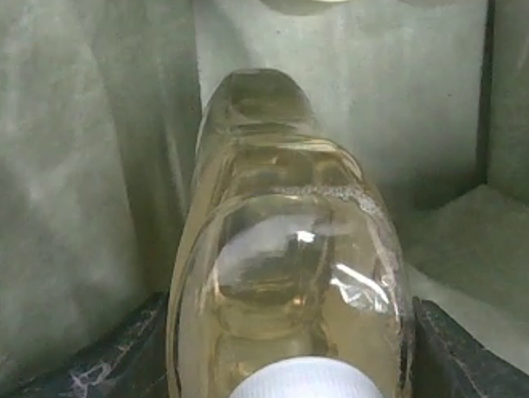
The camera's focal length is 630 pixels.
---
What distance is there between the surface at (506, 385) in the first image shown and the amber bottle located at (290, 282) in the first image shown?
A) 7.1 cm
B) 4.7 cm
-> B
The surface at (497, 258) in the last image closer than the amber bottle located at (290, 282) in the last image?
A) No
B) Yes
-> A
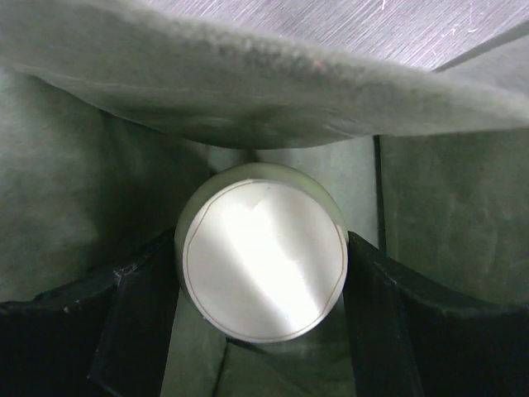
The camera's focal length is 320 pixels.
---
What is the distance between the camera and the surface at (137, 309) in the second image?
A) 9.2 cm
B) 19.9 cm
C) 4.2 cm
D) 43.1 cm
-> A
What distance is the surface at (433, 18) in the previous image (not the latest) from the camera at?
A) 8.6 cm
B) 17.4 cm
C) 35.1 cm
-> C
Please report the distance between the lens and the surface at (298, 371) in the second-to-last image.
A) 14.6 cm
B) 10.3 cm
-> B
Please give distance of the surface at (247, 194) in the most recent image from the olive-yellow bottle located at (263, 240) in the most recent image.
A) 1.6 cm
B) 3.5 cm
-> A
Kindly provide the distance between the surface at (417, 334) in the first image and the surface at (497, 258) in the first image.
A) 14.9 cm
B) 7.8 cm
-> A
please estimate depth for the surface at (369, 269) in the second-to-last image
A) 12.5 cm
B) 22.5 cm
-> A
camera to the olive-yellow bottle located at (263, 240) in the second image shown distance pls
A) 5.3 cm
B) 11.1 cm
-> B
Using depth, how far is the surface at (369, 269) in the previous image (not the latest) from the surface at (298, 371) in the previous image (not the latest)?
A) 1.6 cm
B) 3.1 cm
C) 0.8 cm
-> B
